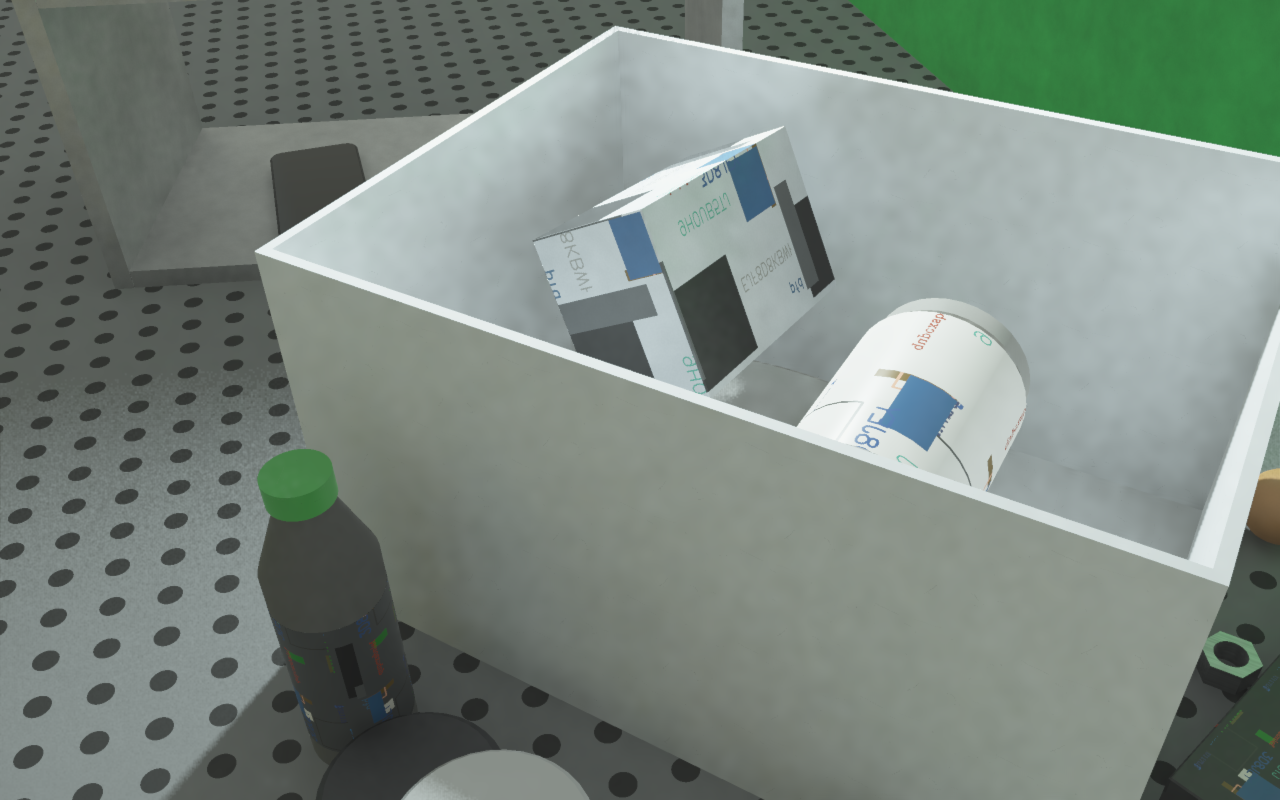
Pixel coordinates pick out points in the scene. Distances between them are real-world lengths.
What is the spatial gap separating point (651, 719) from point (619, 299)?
0.20 metres

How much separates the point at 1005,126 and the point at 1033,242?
2.67 inches

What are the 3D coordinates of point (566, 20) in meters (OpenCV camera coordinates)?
(-0.083, -0.431, 1.328)

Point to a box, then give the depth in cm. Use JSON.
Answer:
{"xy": [692, 265], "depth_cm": 55.2}

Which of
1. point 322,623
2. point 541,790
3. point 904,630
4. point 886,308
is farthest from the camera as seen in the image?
point 886,308

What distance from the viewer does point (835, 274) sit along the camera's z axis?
72.2cm

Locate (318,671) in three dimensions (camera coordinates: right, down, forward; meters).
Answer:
(-0.141, 0.119, 0.513)

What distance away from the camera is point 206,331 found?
2.807 ft

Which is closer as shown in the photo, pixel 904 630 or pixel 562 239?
pixel 904 630

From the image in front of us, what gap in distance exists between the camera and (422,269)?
0.61 m

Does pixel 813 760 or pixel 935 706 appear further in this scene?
pixel 813 760

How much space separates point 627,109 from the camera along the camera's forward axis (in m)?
0.74

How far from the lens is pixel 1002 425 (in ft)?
1.68

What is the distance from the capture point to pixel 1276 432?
0.74 metres

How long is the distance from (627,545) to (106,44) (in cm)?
64.6

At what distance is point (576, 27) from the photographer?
131.0 cm

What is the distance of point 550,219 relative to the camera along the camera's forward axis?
2.316ft

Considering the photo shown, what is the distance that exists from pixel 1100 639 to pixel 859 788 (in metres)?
0.15
